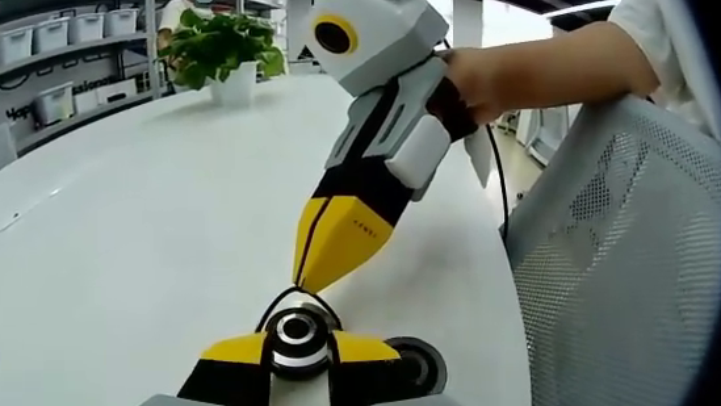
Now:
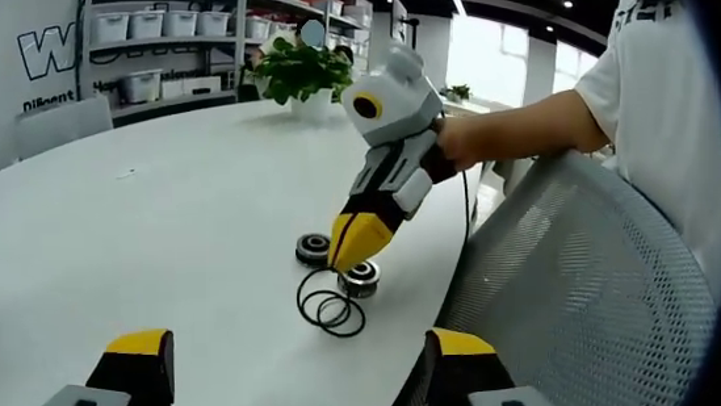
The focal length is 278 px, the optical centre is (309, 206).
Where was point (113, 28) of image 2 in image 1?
[17, 45]
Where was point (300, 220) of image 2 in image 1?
[247, 259]
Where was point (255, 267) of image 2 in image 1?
hidden
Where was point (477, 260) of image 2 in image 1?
[531, 263]
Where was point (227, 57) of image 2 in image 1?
[140, 56]
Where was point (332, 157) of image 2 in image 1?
[271, 140]
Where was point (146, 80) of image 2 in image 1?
[58, 97]
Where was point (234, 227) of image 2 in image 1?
[138, 300]
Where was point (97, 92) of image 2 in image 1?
[9, 121]
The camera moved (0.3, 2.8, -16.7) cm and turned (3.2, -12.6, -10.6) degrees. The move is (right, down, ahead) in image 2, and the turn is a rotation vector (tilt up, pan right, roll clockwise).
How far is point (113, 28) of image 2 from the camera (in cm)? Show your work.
Match in image 1: (17, 45)
Lens distortion: too large to triangulate
Depth ≈ 134.6 cm
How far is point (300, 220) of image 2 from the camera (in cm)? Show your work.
Match in image 1: (247, 259)
Lens distortion: small
With the camera's turn undone = (247, 259) rotated by (-3.2, 12.6, 10.6) degrees = (299, 267)
Parallax in y = 267 - 220 = 47 px
Pixels from centre = 267 - 206 = 61 px
Depth = (focal length · move down - pixels from centre · move ahead) / parallax = (278 · 2.8 - 61 · (-16.7)) / 47 = (778.4 - (-1018.7)) / 47 = 1797.1 / 47 = 38.2 cm
